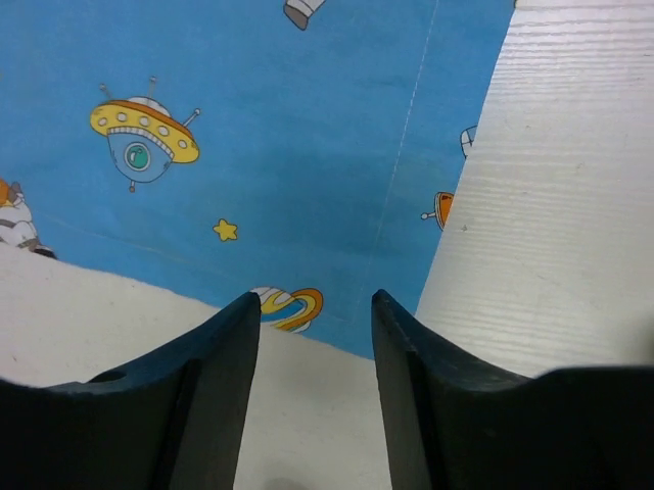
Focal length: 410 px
Would you say the spot at pixel <200, 189> lies more than 28 cm from where the camera is? No
Camera distance of the spot at pixel <496, 107>? Give it in cm. Around 17.8 cm
In terms of depth, which comes first from the camera: the spot at pixel <444, 353> or the spot at pixel <231, 135>? The spot at pixel <444, 353>
Calculate the distance from the spot at pixel <444, 353> to the spot at pixel <200, 189>. Give it in cm. Around 16.8 cm
Guess how far the spot at pixel <55, 325> is from the lens. Give it in cm. Around 26.5 cm
What is the Euclidean distance between the spot at pixel <231, 135> and the spot at pixel <8, 166>? Give it in cm. Around 14.4 cm
How far is the spot at pixel <496, 107> away from the spot at pixel <55, 325>? Give it in cm. Around 29.2 cm
